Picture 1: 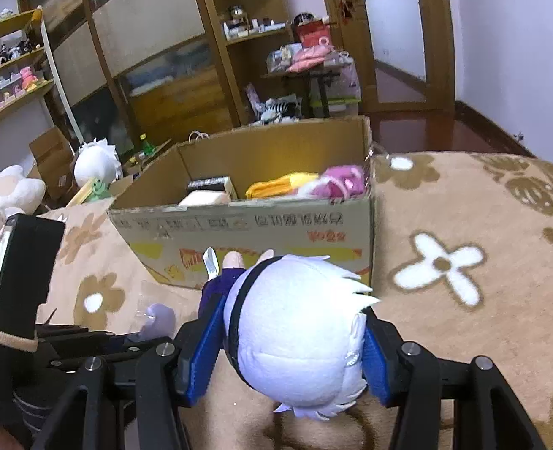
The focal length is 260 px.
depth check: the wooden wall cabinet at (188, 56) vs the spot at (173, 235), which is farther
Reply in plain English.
The wooden wall cabinet at (188, 56) is deeper.
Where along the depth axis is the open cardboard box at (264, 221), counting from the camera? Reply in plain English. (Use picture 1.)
That's 6.6 inches.
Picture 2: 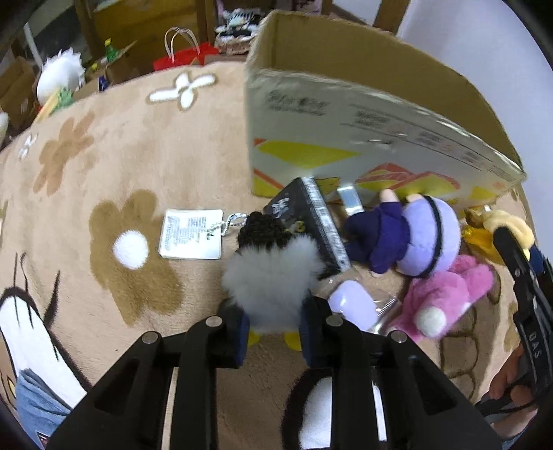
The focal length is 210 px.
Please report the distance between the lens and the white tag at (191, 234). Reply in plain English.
Its depth is about 6.3 inches.
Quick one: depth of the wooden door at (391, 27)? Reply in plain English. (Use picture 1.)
50.7 inches from the camera.
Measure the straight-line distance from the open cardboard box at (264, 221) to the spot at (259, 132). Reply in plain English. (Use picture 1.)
The distance is about 5.9 inches.
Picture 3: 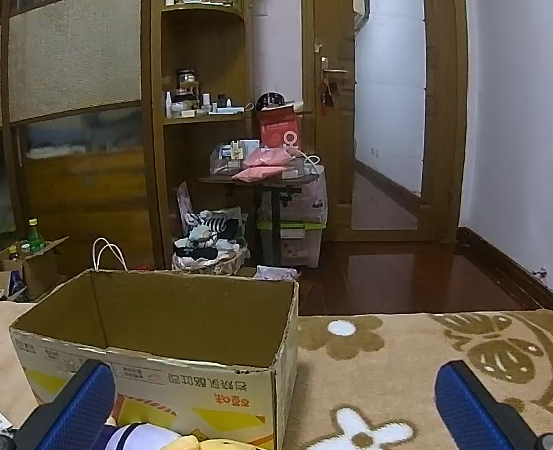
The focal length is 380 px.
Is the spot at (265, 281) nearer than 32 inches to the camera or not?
yep
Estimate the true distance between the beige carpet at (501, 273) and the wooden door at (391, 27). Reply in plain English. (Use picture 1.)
That's roughly 74.3 inches.
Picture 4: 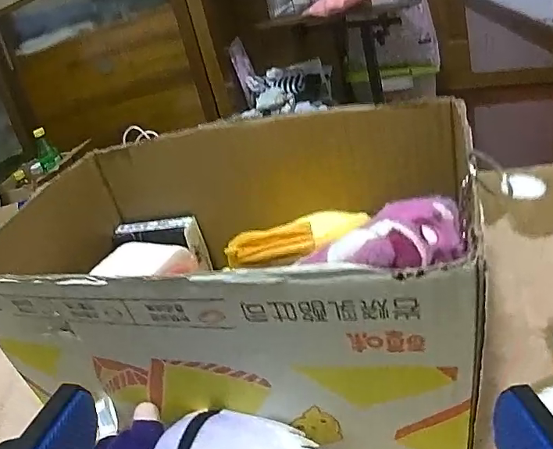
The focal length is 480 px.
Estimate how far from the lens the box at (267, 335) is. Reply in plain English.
Close to 6.1 inches.
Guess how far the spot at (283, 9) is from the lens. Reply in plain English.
Somewhere near 47.4 inches.
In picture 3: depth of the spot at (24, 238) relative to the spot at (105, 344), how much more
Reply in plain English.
Approximately 40.9 inches.
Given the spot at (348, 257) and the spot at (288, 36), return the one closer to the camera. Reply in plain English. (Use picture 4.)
The spot at (348, 257) is closer.
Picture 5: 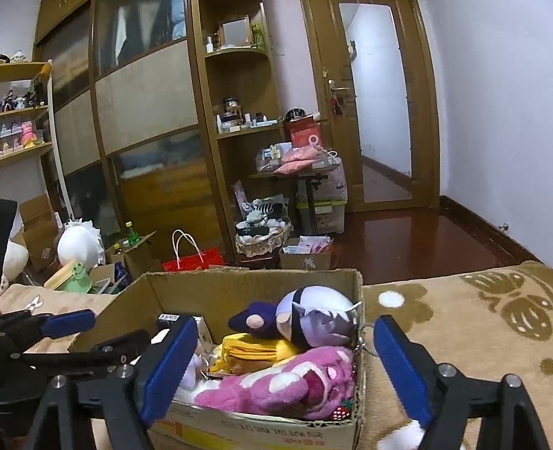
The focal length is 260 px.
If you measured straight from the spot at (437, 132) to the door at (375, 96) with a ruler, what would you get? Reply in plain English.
roughly 21.7 inches
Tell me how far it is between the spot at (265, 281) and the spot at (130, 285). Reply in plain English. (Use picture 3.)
Roughly 6.0 inches in a straight line.
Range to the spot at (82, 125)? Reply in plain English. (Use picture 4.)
Roughly 58.8 inches.
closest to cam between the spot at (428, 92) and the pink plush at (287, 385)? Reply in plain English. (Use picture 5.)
The pink plush at (287, 385) is nearer the lens.
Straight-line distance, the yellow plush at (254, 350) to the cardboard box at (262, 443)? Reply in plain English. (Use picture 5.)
Around 3.4 inches.
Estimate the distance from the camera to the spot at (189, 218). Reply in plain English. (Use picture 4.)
About 12.4 inches.
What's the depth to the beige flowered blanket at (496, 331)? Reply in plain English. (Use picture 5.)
It's about 8.0 inches away.
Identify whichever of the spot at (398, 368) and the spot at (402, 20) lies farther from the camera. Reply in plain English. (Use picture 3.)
The spot at (402, 20) is farther.
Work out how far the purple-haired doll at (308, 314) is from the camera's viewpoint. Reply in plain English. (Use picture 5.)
6.9 inches.
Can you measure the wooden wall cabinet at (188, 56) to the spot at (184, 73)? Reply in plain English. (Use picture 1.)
roughly 3.7 inches
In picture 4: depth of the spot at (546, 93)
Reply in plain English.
About 66.5 inches from the camera.
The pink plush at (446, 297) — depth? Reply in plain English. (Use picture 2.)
Roughly 3.9 inches from the viewpoint.
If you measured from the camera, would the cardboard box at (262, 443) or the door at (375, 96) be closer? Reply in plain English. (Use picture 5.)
The cardboard box is closer to the camera.
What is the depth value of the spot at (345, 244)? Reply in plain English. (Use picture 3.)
About 83.3 inches from the camera.
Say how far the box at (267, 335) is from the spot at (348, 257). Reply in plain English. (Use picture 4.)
My estimate is 1.4 inches.
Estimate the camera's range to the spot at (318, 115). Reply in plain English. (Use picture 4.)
That's 10.2 inches.
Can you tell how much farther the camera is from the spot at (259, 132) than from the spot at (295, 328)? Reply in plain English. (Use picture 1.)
Roughly 7.5 inches.
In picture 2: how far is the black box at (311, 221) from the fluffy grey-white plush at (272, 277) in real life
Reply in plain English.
Looks like 1.9 inches.
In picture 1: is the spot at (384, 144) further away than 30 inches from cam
yep
